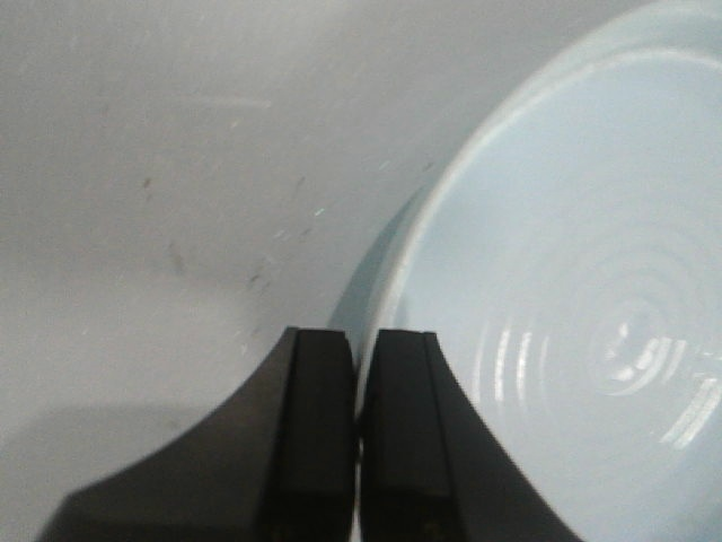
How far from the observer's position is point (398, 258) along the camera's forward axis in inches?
5.48

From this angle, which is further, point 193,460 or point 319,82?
point 319,82

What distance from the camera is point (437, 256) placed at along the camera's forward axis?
0.138 meters

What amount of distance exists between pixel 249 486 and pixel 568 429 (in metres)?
0.124

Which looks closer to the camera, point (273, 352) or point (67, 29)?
point (273, 352)

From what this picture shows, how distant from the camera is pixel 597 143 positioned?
0.474 feet

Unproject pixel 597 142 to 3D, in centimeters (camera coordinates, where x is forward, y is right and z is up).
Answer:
(14.4, 6.1, 2.7)

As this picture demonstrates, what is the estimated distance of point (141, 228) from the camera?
13.7 cm

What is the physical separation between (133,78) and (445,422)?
10.3 cm

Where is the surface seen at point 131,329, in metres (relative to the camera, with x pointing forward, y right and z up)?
(0.142, -0.059, -0.021)

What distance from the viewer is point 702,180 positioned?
157 mm

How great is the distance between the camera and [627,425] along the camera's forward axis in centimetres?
16.9

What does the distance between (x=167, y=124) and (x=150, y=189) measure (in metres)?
0.016

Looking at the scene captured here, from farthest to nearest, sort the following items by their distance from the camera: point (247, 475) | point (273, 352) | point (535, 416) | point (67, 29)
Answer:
point (535, 416) > point (67, 29) > point (273, 352) > point (247, 475)

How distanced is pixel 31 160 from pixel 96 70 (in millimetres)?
26

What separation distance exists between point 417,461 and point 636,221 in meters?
0.109

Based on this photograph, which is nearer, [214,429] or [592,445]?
[214,429]

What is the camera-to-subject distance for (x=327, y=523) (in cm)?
7.3

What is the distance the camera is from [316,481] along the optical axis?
0.237 ft

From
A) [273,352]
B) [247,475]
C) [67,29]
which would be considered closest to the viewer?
[247,475]

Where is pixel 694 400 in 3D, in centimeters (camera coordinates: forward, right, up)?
(17.4, 10.4, -4.8)

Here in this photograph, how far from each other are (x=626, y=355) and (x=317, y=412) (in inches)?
4.50

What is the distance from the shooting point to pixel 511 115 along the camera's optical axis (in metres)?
0.136
